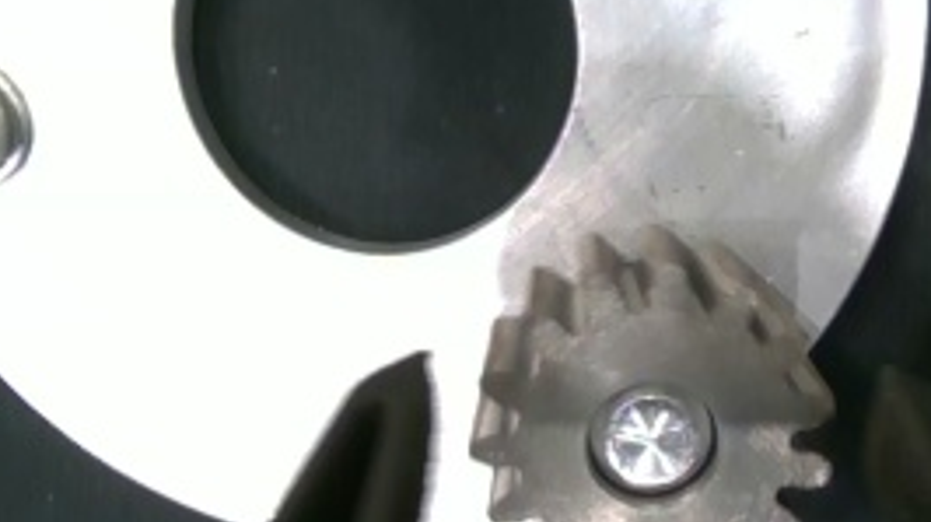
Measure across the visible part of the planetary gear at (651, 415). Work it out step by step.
True size ≈ 3.5 cm
Edges: (482, 407), (814, 423)
Size in the image = sqrt((814 - 482)^2 + (423 - 407)^2) = 332 px
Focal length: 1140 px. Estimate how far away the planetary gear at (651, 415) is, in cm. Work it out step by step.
Depth = focal length * true size / size in the image = 1140 * 3.5 / 332 = 12.0 cm
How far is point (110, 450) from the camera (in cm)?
16.1
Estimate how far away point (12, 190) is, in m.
0.148
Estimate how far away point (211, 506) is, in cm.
16.4
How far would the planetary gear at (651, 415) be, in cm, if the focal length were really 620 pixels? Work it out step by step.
Depth = focal length * true size / size in the image = 620 * 3.5 / 332 = 6.5 cm
